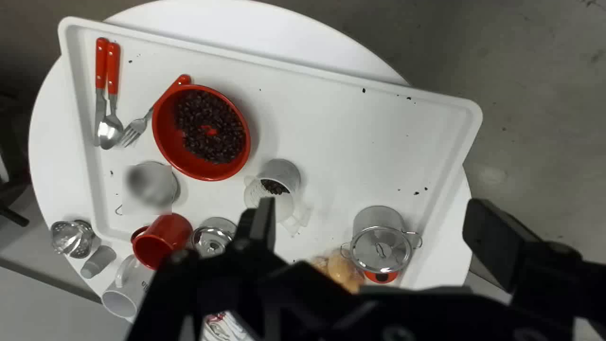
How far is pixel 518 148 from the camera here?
1.261 meters

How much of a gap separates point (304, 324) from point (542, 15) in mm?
1302

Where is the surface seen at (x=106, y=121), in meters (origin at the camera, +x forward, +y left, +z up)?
(0.623, 0.353, 0.089)

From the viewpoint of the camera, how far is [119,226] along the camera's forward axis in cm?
76.8

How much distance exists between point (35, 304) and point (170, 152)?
1278mm

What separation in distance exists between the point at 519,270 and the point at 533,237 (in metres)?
0.013

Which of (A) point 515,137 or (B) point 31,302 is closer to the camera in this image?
(A) point 515,137

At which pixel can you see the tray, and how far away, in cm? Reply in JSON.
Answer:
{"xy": [321, 118], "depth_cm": 56.0}

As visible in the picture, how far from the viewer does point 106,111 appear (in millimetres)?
622

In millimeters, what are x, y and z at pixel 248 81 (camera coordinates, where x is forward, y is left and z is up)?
(552, 86, 143)

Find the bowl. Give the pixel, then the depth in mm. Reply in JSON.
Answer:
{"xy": [190, 165], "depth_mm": 604}

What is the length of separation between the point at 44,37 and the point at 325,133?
5.066 feet

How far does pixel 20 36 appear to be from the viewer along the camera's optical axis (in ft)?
4.915

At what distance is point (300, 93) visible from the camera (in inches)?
21.50

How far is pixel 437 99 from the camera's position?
0.497 meters

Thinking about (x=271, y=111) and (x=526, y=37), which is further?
(x=526, y=37)

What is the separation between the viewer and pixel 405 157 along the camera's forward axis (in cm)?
56.4

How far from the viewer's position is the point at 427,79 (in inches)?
47.65

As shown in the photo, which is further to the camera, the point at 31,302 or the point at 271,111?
the point at 31,302
